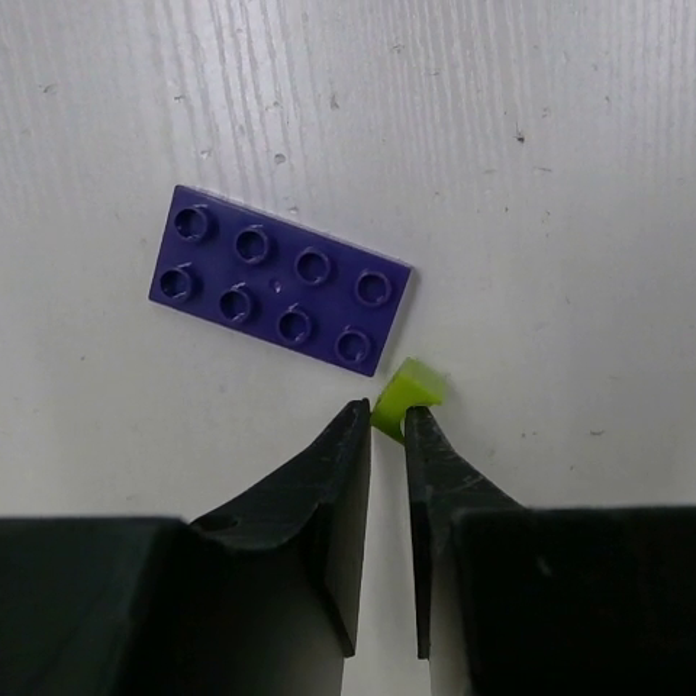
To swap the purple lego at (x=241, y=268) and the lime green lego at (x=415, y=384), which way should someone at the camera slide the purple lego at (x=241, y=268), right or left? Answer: right
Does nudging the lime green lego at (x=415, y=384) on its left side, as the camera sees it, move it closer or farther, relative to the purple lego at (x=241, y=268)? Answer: farther
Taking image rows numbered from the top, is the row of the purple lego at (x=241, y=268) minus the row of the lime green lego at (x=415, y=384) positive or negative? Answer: negative
